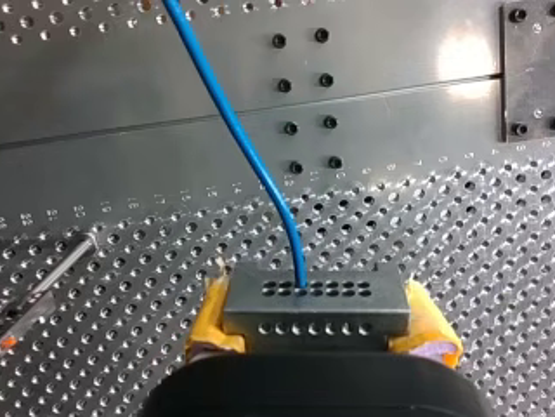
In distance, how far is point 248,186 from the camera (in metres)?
0.402

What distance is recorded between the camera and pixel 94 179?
1.312 feet

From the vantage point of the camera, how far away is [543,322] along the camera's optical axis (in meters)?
0.434

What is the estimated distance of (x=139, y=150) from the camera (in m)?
0.394

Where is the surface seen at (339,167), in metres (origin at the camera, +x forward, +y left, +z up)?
(0.394, -0.047, 0.031)

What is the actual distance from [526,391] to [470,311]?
0.324 ft

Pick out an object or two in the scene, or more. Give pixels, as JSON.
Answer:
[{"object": "grey connector", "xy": [316, 292]}, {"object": "blue cable", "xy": [235, 131]}]

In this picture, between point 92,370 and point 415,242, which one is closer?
point 415,242

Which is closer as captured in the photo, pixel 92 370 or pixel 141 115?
pixel 141 115

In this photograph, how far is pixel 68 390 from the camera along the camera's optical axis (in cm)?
44.6

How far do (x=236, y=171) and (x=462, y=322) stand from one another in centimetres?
22.8

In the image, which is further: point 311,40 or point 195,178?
point 195,178

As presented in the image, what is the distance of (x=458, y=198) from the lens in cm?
40.9

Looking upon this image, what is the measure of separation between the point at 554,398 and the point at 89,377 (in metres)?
0.408

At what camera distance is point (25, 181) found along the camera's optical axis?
0.400 meters

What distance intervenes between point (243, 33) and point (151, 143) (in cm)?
10.3

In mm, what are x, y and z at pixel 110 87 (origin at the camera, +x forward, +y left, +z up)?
(382, 118, 85)

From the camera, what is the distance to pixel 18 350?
437 mm
